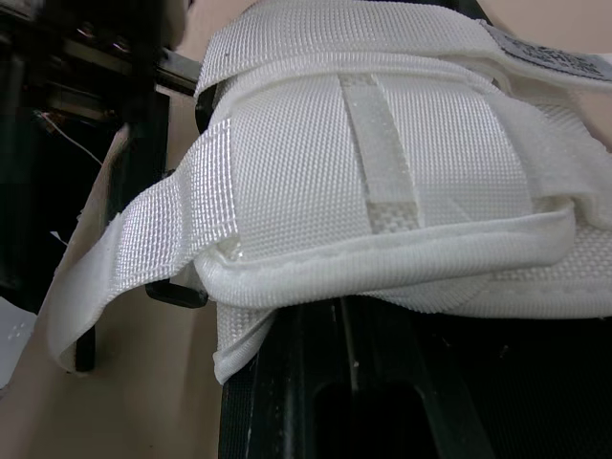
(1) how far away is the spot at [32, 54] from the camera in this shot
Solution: 10 cm
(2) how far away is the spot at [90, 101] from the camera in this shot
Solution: 12 cm
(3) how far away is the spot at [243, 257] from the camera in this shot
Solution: 6 cm
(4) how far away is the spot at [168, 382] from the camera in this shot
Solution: 11 cm
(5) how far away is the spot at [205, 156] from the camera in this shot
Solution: 7 cm
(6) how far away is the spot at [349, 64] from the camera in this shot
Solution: 7 cm
